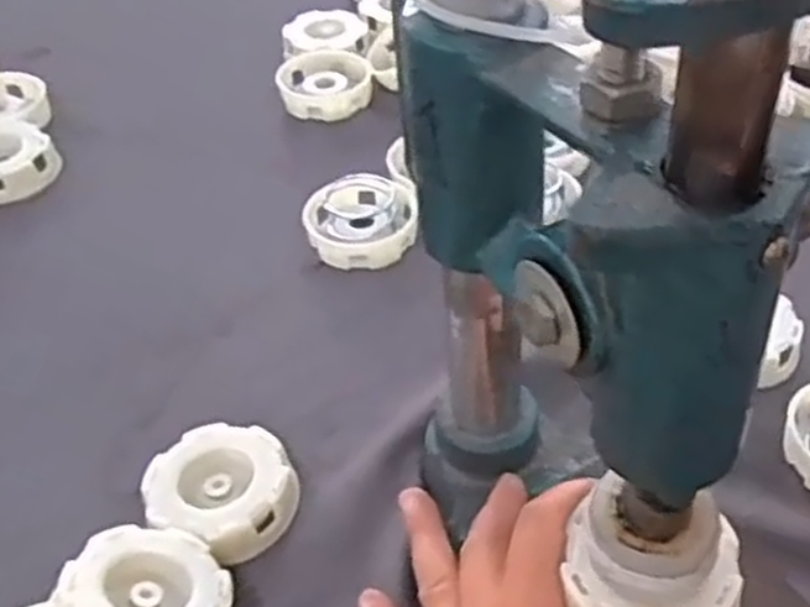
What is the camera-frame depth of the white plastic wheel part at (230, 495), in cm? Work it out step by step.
Opposite edges: (140, 493), (300, 493)
Actual size across the line of sight ~ 7.3 cm
Size in the image = 300 - 140 = 160 px
Focal length ~ 950 px
Depth = focal length * actual size / size in the image = 950 * 7.3 / 160 = 43.3 cm
